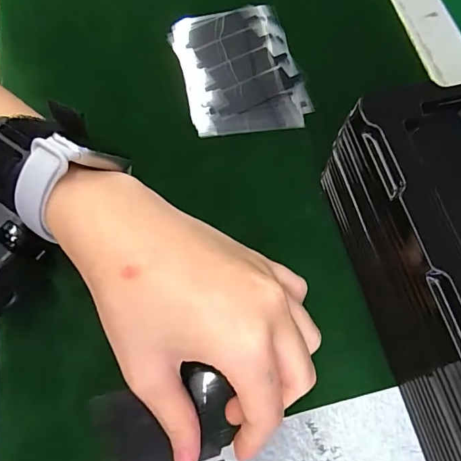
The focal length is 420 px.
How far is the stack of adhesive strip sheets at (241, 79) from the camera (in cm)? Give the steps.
Opposite edges: (223, 11), (257, 132)
Actual span ≈ 9.3 cm
Span in pixels = √((257 - 223)² + (132 - 11)²) = 126 px
Depth = focal length · actual span / span in pixels = 420 · 9.3 / 126 = 31.0 cm
